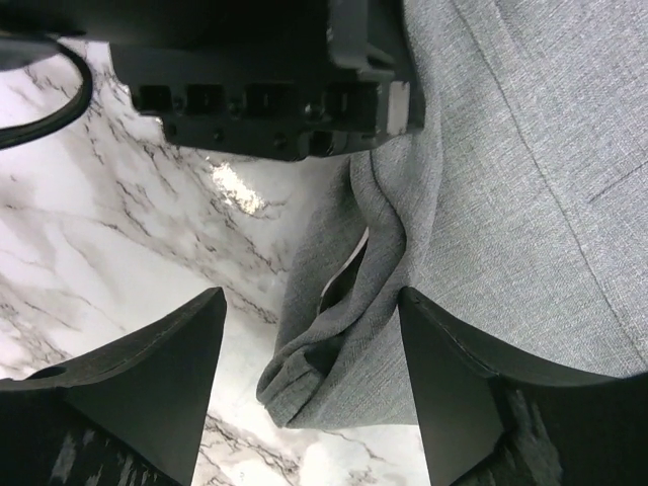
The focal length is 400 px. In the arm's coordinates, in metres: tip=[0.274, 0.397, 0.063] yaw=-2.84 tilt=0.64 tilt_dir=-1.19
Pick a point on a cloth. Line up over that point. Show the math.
Cloth: at (507, 212)
Where the gripper would land: (317, 274)
Error right in the picture ≈ 0.086 m
Error up in the picture ≈ 0.026 m
Picture right, in the arm's axes = (cos(yaw), sin(yaw)) = (cos(-2.84), sin(-2.84)) = (-0.955, -0.297)
Picture up, in the arm's axes = (-sin(yaw), cos(yaw)) = (0.297, -0.955)
Move = error right × picture right + error up × picture up = 0.086 × (-0.955, -0.297) + 0.026 × (0.297, -0.955) = (-0.074, -0.050) m
Goal = tip + move = (0.274, 0.397) + (-0.074, -0.050) = (0.200, 0.347) m
Distance to move = √((-0.074)² + (-0.050)²) = 0.089 m
Lined up before moving (within 0.02 m)? 0.089 ≥ 0.02, so no
